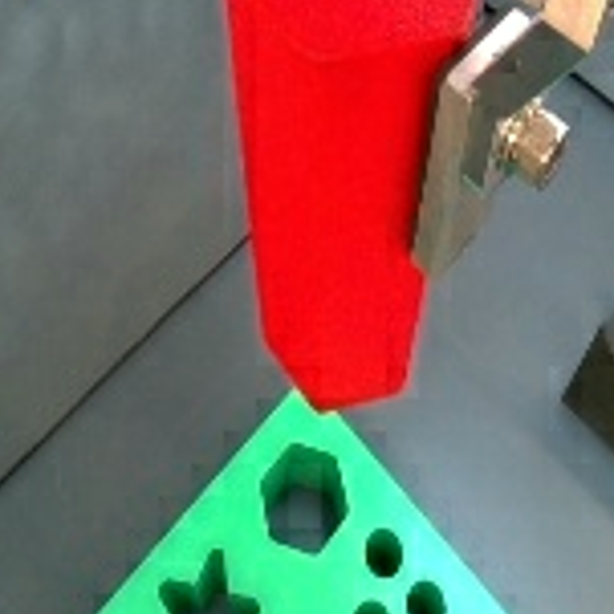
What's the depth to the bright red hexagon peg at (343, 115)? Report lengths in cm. 11.3
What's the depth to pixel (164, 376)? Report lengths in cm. 47.0
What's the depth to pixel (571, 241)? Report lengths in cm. 52.8
